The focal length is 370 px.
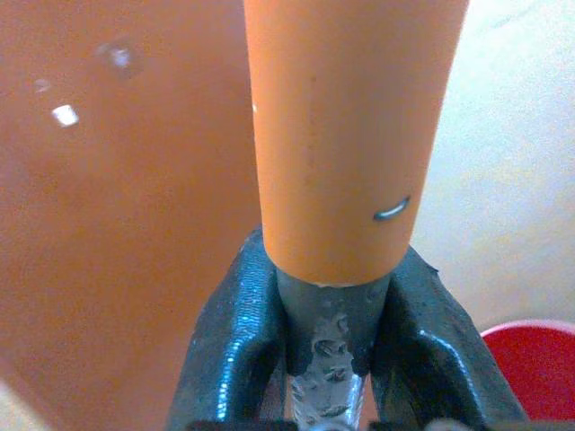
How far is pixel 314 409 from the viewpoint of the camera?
0.277ft

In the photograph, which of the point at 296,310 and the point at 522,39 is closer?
the point at 296,310

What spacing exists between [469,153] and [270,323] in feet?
2.069

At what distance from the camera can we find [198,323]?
63mm

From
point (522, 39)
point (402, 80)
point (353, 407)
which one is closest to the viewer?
point (402, 80)

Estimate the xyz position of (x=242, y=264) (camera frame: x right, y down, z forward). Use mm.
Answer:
(-9, 9, 69)

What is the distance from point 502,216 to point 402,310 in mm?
689

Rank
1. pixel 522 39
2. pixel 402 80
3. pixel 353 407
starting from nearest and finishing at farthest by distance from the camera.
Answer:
pixel 402 80
pixel 353 407
pixel 522 39

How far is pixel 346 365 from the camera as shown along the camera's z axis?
0.240ft

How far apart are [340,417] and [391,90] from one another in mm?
73

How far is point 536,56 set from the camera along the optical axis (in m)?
0.555

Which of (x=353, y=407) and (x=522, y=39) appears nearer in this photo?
(x=353, y=407)

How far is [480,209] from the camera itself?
0.645 m

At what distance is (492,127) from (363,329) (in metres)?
0.632

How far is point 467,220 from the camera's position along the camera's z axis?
25.68 inches

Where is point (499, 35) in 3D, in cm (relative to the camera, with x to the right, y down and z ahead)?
(30.8, -26.8, 54.1)

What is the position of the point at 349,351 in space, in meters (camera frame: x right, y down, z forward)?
(0.011, 0.026, 0.070)

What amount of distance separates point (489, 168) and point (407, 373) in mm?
646

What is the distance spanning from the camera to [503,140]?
0.601 metres

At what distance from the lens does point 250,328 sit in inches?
2.36

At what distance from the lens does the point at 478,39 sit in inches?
21.30

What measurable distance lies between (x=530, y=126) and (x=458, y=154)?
0.400 feet

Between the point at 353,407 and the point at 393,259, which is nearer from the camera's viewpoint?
the point at 393,259
